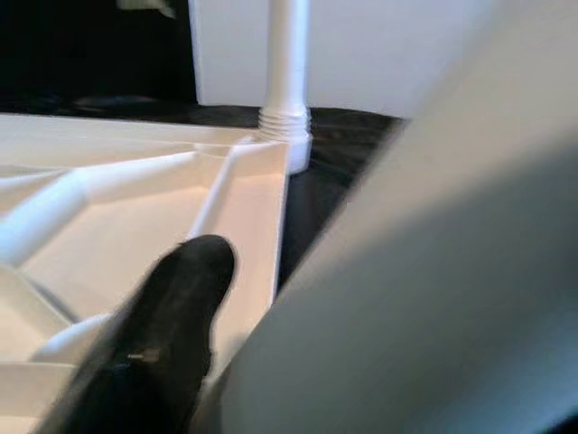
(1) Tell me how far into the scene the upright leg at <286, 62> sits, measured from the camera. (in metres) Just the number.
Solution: 0.311
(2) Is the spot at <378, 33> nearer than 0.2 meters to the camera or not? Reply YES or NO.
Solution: NO.
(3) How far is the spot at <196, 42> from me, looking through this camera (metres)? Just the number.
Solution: 0.596
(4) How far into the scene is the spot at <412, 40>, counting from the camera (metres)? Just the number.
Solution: 0.517
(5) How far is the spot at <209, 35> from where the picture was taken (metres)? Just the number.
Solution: 0.586
